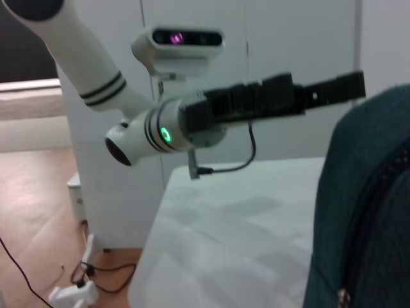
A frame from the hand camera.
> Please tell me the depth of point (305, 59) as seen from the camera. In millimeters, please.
Roughly 1138 mm
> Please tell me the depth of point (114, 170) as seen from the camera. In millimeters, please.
Roughly 1615 mm
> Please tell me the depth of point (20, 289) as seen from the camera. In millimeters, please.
Roughly 1780 mm
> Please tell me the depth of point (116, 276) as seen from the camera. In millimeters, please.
Roughly 1789 mm
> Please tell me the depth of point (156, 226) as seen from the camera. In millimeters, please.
Roughly 494 mm
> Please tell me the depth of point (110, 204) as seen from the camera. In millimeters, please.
Roughly 1713 mm
